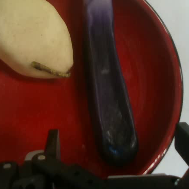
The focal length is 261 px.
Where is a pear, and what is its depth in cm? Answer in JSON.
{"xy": [29, 34], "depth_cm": 22.9}
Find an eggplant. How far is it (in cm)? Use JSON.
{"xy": [109, 94], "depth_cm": 25.7}
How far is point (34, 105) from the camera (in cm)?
27.9
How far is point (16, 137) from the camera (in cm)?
26.8
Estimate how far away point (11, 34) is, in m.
0.227
